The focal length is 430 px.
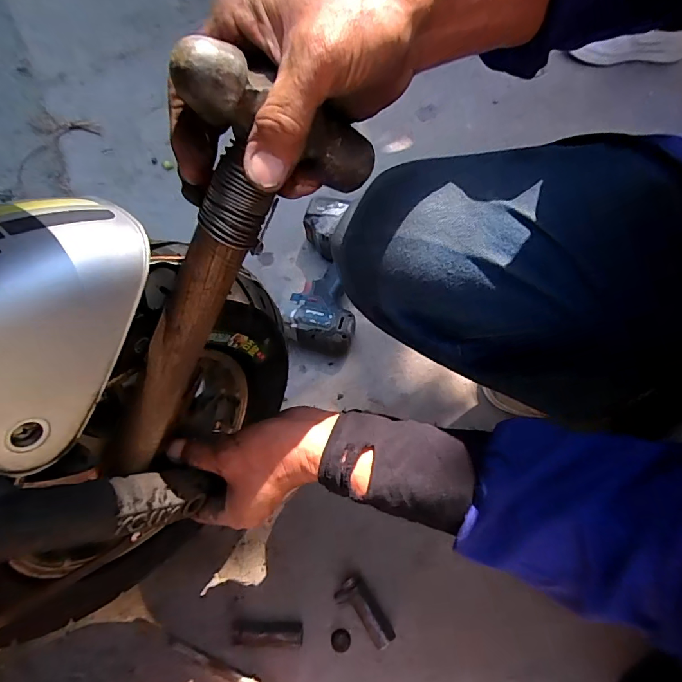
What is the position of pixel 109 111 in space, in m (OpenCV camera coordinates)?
(-0.469, -0.465, 0.863)

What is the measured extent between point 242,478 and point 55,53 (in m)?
1.14

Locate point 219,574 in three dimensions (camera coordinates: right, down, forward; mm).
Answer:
(-150, 289, 528)

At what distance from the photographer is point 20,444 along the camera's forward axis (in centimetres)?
22.3

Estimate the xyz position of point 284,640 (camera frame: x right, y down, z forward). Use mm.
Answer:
(-64, 338, 481)

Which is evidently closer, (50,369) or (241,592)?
(50,369)

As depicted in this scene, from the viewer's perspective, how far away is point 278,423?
335 millimetres

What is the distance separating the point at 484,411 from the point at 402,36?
0.50 meters

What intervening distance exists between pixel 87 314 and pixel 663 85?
3.869ft

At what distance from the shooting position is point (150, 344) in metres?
0.28

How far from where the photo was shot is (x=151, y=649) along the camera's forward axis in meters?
0.49

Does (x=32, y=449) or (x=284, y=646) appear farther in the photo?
(x=284, y=646)

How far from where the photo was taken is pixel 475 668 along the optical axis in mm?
482

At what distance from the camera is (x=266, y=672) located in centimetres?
48.2

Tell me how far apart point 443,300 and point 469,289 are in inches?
0.74

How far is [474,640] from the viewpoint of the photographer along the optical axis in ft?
1.61

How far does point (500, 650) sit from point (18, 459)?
1.729 ft

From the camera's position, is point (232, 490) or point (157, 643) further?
point (157, 643)

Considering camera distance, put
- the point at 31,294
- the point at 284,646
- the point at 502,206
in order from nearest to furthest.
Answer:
the point at 31,294 → the point at 502,206 → the point at 284,646

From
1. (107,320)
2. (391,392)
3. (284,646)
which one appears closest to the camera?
(107,320)

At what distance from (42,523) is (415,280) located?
25.8 cm

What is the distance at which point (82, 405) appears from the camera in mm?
239

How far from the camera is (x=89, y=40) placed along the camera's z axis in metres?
0.97
